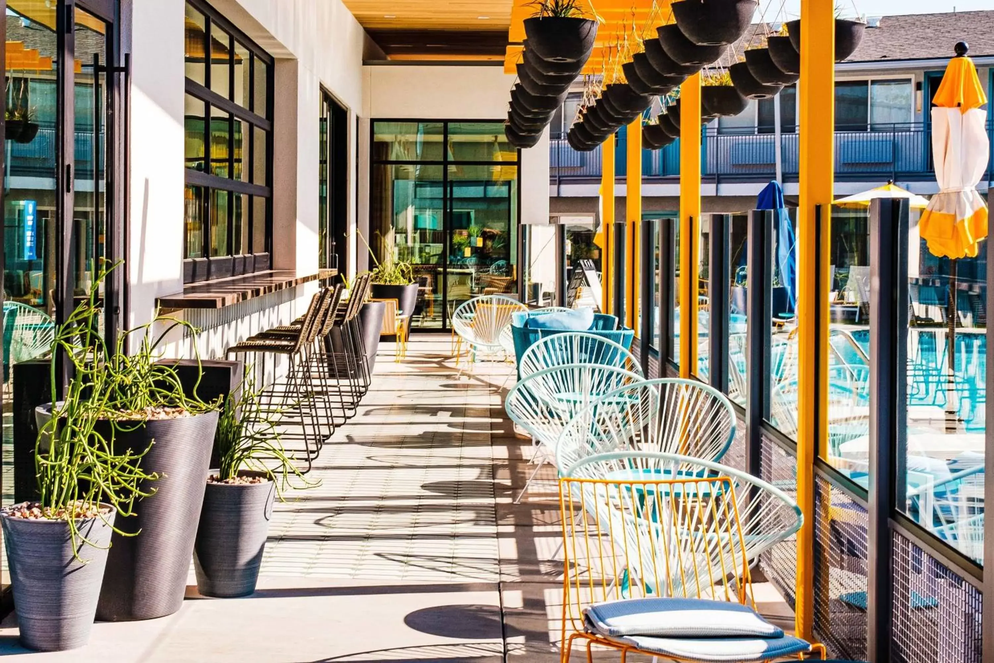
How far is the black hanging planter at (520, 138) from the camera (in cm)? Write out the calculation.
Opposite edges: (504, 127), (541, 136)
True span ~ 34.3 cm
Span in pixels = sqrt((541 - 504)**2 + (136 - 127)**2) = 38 px
Focal length ~ 1170 px
Depth = focal length * true span / span in pixels = 1170 * 34.3 / 38 = 1056.1 cm
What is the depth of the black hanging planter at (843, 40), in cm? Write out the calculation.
Opposite edges: (786, 26), (866, 26)
True span ~ 29.2 cm
Span in pixels = 866 - 786 = 80 px
Depth = focal length * true span / span in pixels = 1170 * 29.2 / 80 = 427.1 cm
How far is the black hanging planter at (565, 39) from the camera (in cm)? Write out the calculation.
Opposite edges: (525, 33), (596, 34)
True span ~ 29.5 cm
Span in pixels = sqrt((596 - 525)**2 + (34 - 33)**2) = 71 px
Depth = focal length * true span / span in pixels = 1170 * 29.5 / 71 = 486.1 cm
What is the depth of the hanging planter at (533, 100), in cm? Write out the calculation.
Opposite edges: (514, 88), (561, 102)
True span ~ 32.6 cm
Span in pixels = sqrt((561 - 514)**2 + (102 - 88)**2) = 49 px
Depth = focal length * true span / span in pixels = 1170 * 32.6 / 49 = 778.4 cm
